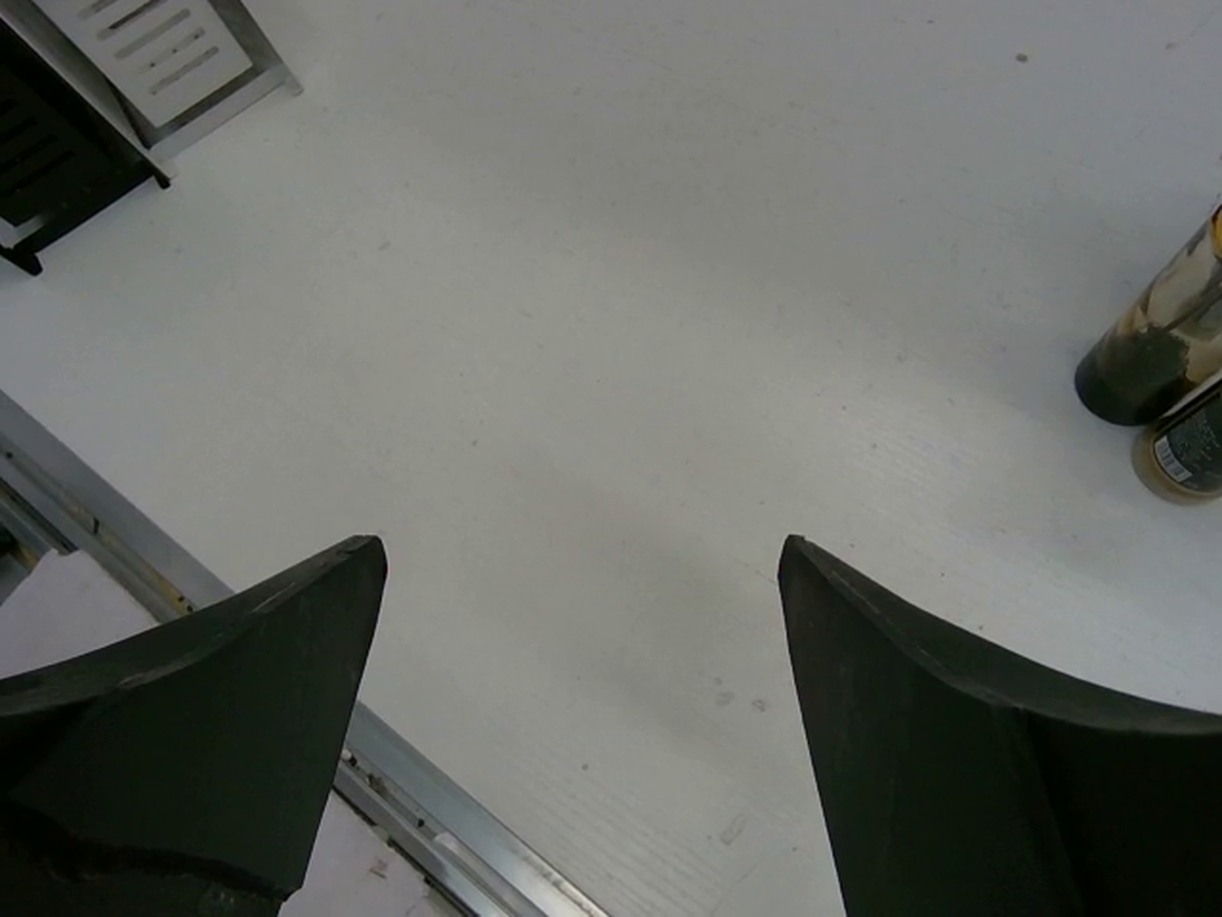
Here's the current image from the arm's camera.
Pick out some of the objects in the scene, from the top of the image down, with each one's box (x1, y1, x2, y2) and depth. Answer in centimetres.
1. white slotted rack: [38, 0, 252, 126]; 44.6 cm
2. glass bottle: [1075, 208, 1222, 426]; 28.4 cm
3. glass bottle: [1132, 378, 1222, 504]; 30.1 cm

